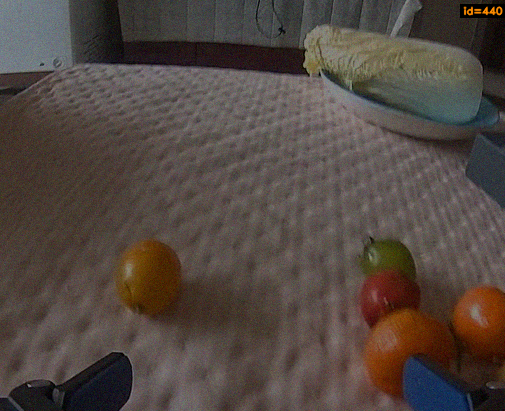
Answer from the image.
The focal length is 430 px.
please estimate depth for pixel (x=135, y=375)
around 17.3 cm
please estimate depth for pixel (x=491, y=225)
around 29.1 cm
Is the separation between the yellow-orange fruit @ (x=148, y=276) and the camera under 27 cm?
yes
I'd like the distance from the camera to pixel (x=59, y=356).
around 17.6 cm
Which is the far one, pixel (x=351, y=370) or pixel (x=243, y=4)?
pixel (x=243, y=4)
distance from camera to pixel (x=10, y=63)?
around 156.6 cm
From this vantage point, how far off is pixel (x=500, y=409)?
around 7.5 cm
